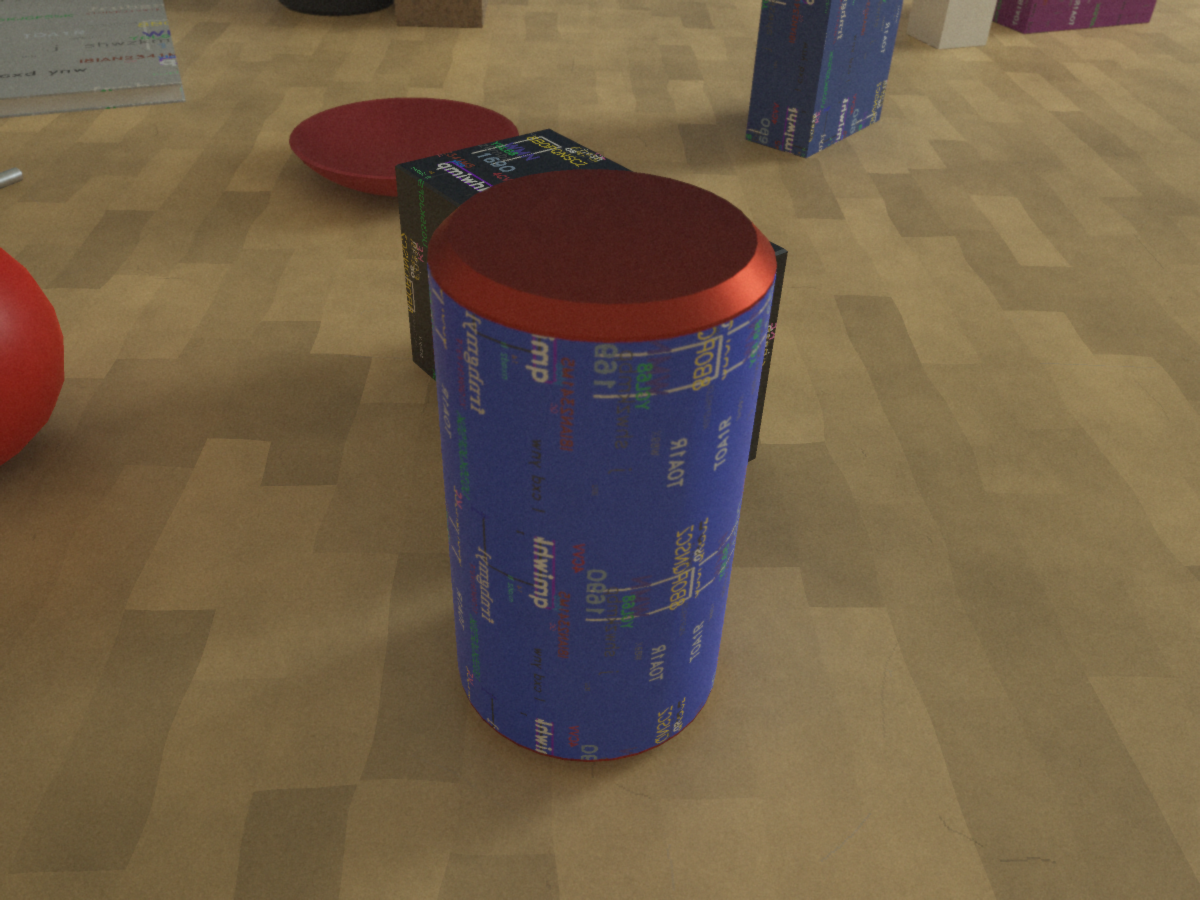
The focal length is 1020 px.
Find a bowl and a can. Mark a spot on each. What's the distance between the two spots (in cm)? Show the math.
Bowl: pixel (390, 137), depth ~ 54.2 cm
Can: pixel (594, 447), depth ~ 18.2 cm
Gap in the image plane ~ 19.8 cm
Depth gap = 54.2 - 18.2 = 36.0 cm
Total distance = sqrt(gap in the image plane**2 + depth gap**2) = sqrt(19.8**2 + 36.0**2) = 41.1 cm
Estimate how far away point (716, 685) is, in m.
0.26
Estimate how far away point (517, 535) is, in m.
0.20
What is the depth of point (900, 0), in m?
0.56
